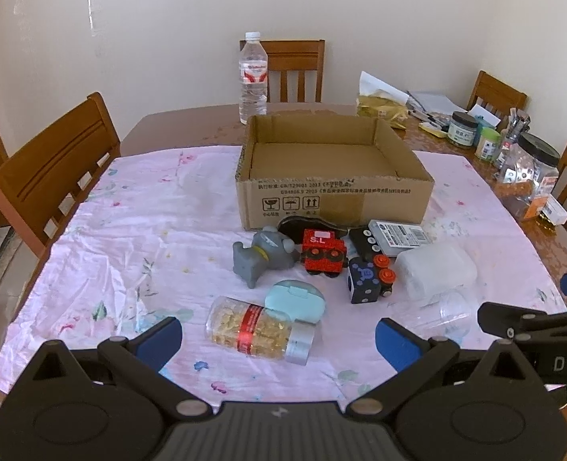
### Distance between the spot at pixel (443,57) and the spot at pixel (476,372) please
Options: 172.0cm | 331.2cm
172.0cm

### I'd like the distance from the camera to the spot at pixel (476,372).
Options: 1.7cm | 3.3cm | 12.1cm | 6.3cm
6.3cm

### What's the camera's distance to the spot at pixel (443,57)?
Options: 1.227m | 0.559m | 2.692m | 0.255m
1.227m

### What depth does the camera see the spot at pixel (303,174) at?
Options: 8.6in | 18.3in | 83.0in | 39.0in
18.3in

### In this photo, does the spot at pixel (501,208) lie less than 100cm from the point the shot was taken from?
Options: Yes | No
Yes

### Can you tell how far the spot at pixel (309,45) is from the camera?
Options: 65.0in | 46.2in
46.2in

